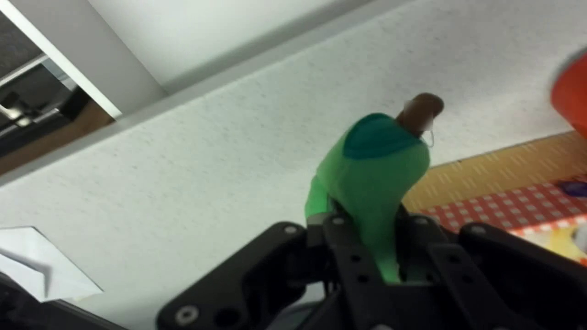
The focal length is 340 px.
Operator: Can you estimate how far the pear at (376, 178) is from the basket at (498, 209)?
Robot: roughly 165 millimetres
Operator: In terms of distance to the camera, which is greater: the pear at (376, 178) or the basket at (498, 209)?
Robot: the basket
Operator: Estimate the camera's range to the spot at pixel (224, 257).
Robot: roughly 434 millimetres
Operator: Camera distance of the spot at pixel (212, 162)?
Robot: roughly 315 millimetres
